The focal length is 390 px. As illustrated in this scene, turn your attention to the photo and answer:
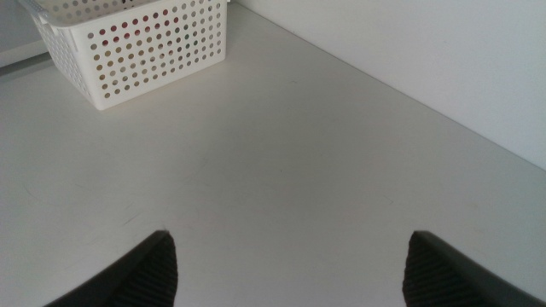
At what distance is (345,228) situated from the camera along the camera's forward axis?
0.46 m

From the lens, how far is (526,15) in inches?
18.57

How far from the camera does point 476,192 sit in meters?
0.51

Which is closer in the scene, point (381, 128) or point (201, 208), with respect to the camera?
point (201, 208)

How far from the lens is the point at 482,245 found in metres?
0.46

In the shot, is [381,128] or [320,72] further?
[320,72]

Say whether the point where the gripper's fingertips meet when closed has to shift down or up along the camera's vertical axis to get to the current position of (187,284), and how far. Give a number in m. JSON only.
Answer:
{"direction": "down", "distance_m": 0.106}

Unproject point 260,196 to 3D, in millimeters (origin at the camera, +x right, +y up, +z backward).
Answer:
(-15, -55, -489)

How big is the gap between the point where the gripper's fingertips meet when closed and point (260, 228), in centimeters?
34.3

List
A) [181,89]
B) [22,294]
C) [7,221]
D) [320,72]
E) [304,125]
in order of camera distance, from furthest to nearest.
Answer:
1. [320,72]
2. [181,89]
3. [304,125]
4. [7,221]
5. [22,294]

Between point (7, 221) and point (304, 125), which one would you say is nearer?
point (7, 221)

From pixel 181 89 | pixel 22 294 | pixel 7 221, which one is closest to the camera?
pixel 22 294

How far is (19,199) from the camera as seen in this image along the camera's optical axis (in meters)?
0.47

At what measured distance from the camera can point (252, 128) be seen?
1.899 feet

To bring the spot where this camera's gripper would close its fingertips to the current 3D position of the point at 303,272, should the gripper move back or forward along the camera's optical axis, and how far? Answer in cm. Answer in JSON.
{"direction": "forward", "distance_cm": 30.3}

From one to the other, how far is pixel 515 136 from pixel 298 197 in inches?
13.01

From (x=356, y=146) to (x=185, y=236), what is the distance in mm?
273

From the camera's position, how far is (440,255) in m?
0.10

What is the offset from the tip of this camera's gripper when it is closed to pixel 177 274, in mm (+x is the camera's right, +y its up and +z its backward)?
(-35, -5, 2)

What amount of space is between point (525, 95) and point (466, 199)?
6.44 inches

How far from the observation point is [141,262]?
0.302 feet

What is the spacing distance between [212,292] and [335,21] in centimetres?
50.4

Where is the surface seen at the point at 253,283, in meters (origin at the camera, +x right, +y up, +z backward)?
(-0.020, -0.138, -0.409)

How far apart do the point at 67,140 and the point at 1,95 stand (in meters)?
0.17

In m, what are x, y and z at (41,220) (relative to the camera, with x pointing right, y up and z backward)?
(-0.267, -0.078, -0.447)

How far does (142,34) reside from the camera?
0.53m

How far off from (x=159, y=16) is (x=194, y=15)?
6.4 cm
